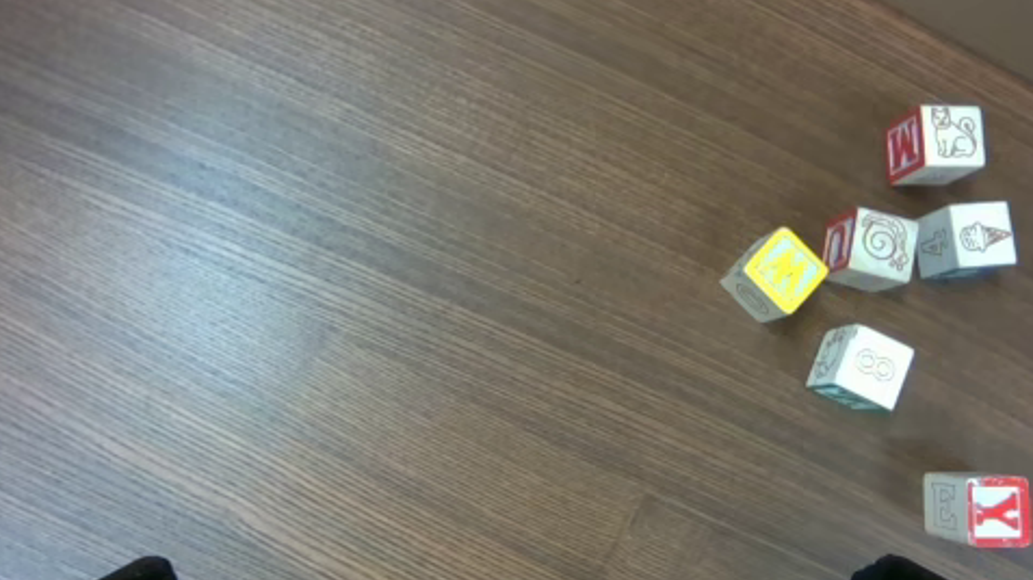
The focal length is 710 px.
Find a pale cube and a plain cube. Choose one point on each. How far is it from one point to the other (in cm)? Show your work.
Pale cube: pixel (860, 368), depth ≈ 31.2 cm
Plain cube: pixel (869, 236), depth ≈ 31.9 cm
Difference in the image plane ≈ 6.0 cm
Depth difference = 31.9 − 31.2 = 0.7 cm
Straight-line distance = √(difference in the image plane² + depth difference²) = √(6.0² + 0.7²) = 6.0 cm
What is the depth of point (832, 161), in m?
0.35
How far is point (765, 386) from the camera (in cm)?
33.9
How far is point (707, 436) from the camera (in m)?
0.33
